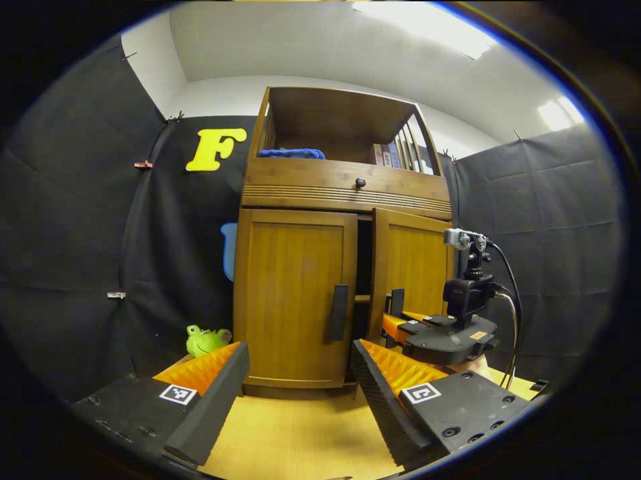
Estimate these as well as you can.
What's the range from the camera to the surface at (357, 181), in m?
0.502m.

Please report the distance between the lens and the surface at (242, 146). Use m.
0.976m.

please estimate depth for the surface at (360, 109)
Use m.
0.743m.

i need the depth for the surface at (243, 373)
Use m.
0.115m.

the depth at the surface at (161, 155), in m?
0.845m.

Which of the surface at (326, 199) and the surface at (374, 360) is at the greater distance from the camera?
The surface at (326, 199).

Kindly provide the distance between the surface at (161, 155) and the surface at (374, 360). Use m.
1.309m.

